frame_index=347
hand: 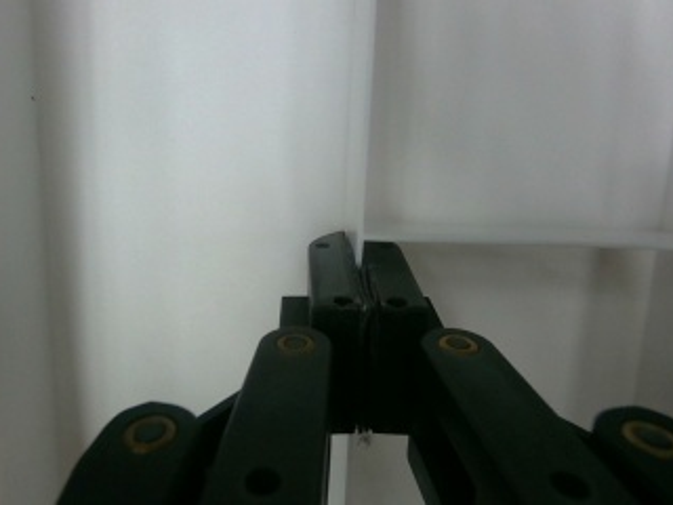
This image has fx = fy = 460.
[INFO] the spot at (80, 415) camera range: 0.190 m
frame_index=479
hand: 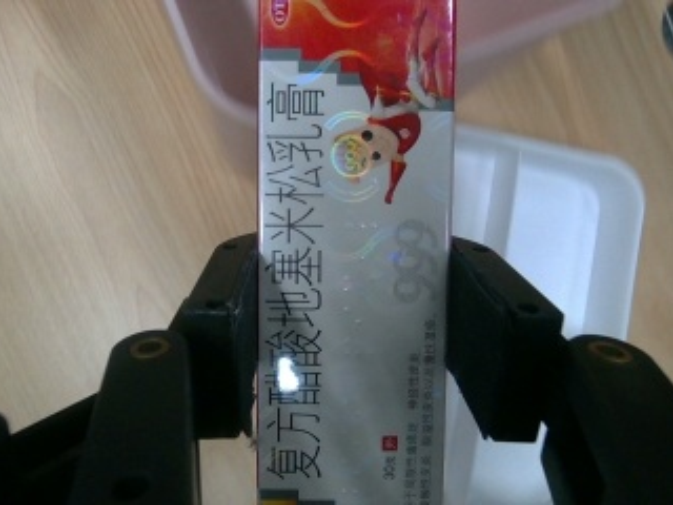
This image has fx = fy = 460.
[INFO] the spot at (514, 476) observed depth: 0.287 m
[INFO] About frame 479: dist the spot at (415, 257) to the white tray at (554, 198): 0.247 m
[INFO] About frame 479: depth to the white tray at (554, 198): 0.296 m
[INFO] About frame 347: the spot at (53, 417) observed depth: 0.186 m
